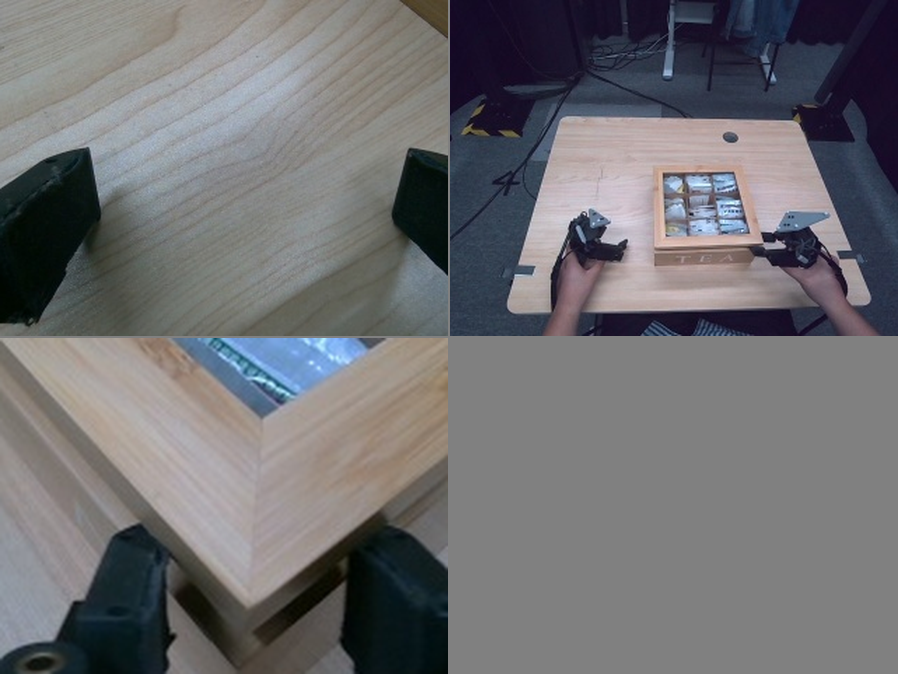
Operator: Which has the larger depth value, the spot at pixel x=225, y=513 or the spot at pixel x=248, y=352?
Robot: I think the spot at pixel x=248, y=352.
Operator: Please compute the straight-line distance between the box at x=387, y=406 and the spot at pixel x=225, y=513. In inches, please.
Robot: Somewhere around 1.2 inches.
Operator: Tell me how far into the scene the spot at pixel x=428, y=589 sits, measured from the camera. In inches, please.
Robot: Around 2.9 inches.
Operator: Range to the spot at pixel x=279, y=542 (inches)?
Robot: Depth: 3.1 inches.
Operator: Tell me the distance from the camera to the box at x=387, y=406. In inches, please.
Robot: Roughly 3.5 inches from the viewpoint.
